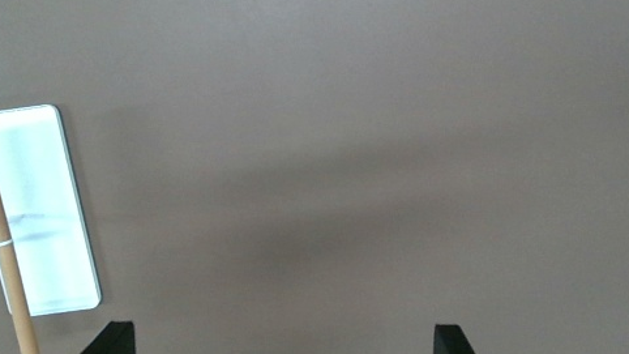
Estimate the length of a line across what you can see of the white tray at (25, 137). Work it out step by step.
Physical size ~ 23.9 cm
Edge pixels: (10, 110), (58, 313)
Size in pixels = sqrt((58 - 10)**2 + (313 - 110)**2) = 209 px
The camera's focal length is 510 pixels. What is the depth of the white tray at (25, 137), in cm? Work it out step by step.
Depth = focal length * physical size / size in pixels = 510 * 23.9 / 209 = 58.3 cm
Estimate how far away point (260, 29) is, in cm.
53.7
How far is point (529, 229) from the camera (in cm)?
57.7
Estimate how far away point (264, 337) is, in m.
0.60
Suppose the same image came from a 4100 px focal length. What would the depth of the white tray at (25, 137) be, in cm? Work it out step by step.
Depth = focal length * physical size / size in pixels = 4100 * 23.9 / 209 = 468.9 cm
